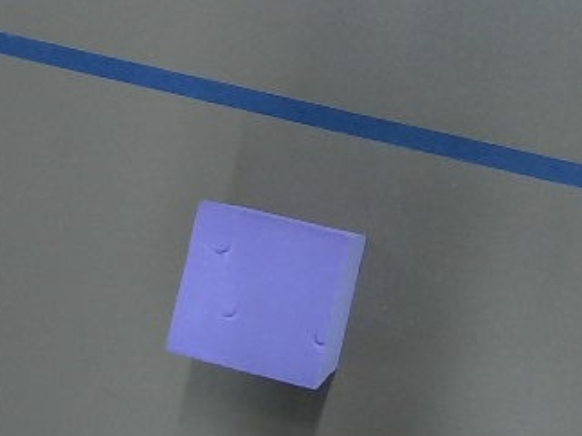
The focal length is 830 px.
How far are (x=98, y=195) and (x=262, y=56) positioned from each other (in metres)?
0.100

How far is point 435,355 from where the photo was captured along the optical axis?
1.181 ft

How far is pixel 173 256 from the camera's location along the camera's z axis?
15.11 inches

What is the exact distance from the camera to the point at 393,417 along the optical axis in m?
0.363

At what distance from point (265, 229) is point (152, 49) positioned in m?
0.123

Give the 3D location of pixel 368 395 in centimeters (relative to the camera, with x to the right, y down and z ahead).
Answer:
(3.4, 7.9, 36.5)

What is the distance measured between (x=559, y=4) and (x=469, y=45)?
0.135 ft

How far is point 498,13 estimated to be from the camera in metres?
0.358

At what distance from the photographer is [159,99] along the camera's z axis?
0.387 metres

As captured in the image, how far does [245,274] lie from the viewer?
316mm

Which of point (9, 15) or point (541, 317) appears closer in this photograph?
point (541, 317)

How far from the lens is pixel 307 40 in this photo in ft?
1.227

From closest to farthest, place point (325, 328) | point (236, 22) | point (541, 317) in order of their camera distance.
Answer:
point (325, 328) < point (541, 317) < point (236, 22)

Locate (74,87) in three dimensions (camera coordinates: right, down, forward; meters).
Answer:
(-0.101, -0.061, 0.395)

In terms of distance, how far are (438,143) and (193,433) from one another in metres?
0.172

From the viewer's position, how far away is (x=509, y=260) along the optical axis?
35.5cm

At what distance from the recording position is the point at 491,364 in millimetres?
355

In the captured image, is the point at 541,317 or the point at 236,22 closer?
the point at 541,317

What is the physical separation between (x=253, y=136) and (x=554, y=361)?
0.165 m

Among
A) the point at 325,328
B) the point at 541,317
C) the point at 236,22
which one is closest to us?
the point at 325,328

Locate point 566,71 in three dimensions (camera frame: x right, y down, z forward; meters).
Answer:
(0.117, -0.063, 0.352)

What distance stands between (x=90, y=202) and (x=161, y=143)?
0.144 ft

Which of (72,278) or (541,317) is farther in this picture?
(72,278)
